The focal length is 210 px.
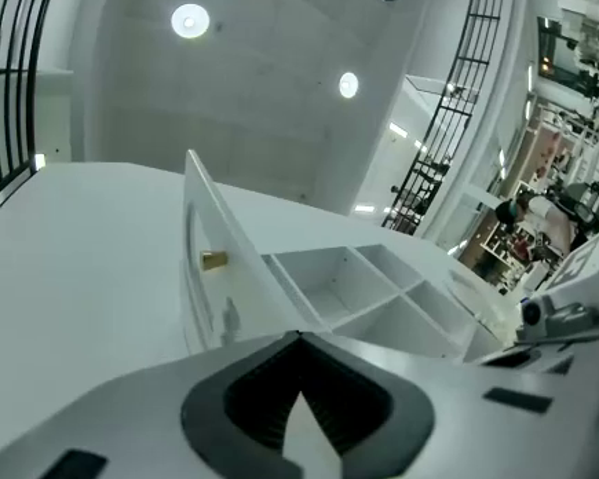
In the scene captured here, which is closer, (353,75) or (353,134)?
(353,75)

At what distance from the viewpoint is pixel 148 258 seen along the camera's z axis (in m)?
0.807

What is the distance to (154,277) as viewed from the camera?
0.740m

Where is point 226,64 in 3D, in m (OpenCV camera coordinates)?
(-1.424, -3.400, 3.139)

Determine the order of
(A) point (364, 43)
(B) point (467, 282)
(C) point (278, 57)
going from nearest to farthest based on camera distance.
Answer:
(B) point (467, 282)
(C) point (278, 57)
(A) point (364, 43)

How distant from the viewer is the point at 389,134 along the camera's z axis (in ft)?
17.425

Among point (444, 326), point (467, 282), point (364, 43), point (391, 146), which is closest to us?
point (444, 326)

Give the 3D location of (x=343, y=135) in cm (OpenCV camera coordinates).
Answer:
(122.7, -287.3, 528.5)

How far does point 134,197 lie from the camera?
1.186 metres

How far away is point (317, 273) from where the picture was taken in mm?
918

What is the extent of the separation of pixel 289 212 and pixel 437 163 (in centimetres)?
498.2

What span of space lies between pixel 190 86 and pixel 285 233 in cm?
382.6

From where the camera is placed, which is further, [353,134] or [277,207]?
[353,134]

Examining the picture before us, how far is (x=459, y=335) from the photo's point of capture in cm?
74.0

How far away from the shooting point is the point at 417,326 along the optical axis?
0.678 m

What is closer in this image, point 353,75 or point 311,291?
point 311,291

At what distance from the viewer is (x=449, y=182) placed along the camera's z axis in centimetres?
383.3

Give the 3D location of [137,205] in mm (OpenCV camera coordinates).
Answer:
(-1038, -205, 1119)

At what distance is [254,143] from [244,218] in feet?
12.105

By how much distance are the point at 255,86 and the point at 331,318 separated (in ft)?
15.309

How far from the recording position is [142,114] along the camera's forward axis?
293.4 cm

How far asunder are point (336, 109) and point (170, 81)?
154.76 inches

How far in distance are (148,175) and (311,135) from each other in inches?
171.36
